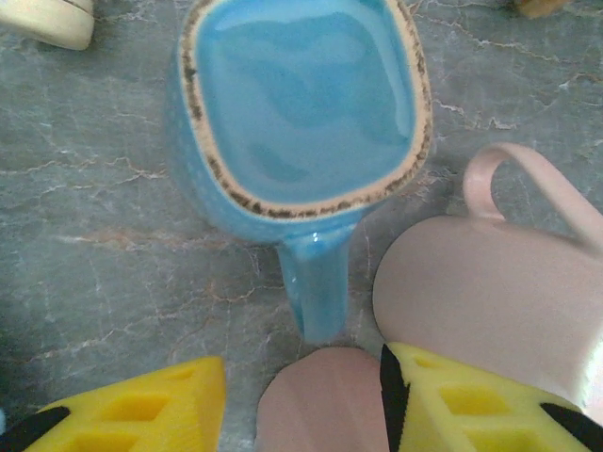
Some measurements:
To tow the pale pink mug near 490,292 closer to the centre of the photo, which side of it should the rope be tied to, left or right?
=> left
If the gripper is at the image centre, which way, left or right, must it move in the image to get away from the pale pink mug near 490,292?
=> left
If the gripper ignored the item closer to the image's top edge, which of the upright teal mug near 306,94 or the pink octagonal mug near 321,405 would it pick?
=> the pink octagonal mug
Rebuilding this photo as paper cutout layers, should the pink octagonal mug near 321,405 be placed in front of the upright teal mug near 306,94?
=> no
